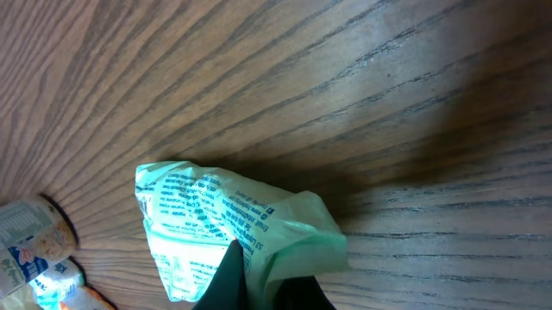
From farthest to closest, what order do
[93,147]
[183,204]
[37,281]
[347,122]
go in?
[37,281]
[93,147]
[183,204]
[347,122]

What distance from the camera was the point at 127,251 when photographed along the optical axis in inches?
8.48

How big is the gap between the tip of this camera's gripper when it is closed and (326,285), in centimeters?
4.7

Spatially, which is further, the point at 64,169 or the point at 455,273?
the point at 64,169

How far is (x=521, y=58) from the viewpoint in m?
0.066

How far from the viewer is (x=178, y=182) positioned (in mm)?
123

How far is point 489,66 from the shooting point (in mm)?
69

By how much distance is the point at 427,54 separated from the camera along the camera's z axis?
2.93 inches

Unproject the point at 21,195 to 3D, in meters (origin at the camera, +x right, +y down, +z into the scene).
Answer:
(-0.261, 0.043, 0.286)

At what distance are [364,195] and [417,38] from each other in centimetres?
5.3

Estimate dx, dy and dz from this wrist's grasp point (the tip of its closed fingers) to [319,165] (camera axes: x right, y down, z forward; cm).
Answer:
(1.7, -3.0, 0.9)

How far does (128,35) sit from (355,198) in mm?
119

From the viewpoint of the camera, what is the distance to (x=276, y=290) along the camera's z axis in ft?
0.230

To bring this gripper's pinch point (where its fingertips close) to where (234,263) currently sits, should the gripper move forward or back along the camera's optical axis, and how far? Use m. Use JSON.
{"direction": "back", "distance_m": 0.022}

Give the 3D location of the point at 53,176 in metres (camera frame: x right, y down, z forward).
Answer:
(-0.181, 0.019, 0.228)

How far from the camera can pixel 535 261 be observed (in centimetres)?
8.2

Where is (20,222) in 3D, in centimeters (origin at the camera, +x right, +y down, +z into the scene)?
(-20.3, 5.5, 22.3)

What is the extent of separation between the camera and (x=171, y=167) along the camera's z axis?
13.3cm

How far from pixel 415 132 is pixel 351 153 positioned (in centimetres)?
2.1

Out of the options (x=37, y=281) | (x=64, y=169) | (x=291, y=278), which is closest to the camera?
(x=291, y=278)

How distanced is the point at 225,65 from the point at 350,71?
47mm

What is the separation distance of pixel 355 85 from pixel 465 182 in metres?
0.043

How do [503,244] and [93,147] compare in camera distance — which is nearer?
[503,244]

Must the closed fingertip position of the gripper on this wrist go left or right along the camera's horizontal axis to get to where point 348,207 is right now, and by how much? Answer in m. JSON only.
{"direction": "right", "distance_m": 0.028}

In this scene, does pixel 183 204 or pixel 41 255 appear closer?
pixel 183 204

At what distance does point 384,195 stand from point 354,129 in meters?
0.026

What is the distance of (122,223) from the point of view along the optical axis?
201 millimetres
